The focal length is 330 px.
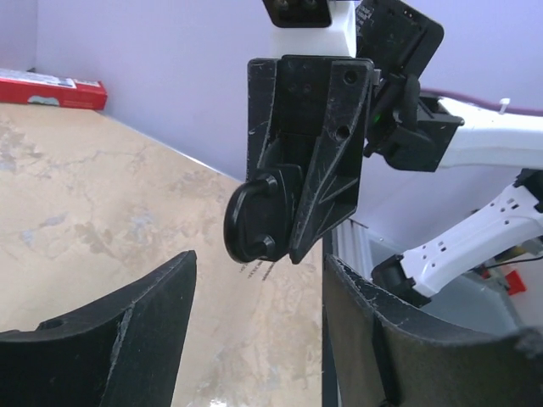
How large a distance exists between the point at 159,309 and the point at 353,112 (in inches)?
5.95

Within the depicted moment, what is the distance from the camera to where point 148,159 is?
642 millimetres

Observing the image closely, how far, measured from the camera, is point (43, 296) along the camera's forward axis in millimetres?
387

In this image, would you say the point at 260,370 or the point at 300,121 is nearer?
the point at 300,121

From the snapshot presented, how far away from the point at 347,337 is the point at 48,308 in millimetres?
409

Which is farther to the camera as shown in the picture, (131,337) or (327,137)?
(327,137)

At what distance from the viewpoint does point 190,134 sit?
735mm

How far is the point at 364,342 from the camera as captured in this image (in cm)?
8.3

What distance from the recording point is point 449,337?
0.204ft

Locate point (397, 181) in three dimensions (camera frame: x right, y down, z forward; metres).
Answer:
(0.279, -0.056, 0.764)

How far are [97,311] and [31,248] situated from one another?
1.418 ft

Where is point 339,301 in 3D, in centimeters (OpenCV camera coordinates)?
(2.1, 3.2, 11.3)

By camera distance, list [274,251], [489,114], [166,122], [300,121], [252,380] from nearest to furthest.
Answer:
[274,251] < [300,121] < [489,114] < [252,380] < [166,122]

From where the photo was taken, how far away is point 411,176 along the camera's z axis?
2.465ft

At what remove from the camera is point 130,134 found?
0.672m

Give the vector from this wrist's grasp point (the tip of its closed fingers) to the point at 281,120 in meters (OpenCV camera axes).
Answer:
(0.011, -0.080, 0.069)

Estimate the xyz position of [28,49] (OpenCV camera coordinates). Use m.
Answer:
(-0.495, -0.312, 0.653)

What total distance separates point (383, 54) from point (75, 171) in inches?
19.73

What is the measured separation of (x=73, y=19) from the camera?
0.627 meters

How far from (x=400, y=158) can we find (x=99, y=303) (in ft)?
0.928

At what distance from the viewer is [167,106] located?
70.3 centimetres

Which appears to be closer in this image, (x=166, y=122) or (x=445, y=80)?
(x=445, y=80)

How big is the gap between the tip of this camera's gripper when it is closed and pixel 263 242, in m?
0.031

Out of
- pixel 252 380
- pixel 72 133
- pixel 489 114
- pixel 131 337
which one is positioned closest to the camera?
pixel 131 337

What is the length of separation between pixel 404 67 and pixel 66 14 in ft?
2.180

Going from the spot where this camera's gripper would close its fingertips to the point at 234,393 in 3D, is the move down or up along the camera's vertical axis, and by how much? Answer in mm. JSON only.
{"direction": "down", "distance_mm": 212}

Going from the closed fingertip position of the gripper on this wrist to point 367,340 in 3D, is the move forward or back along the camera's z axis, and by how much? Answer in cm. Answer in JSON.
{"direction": "back", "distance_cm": 6.9}
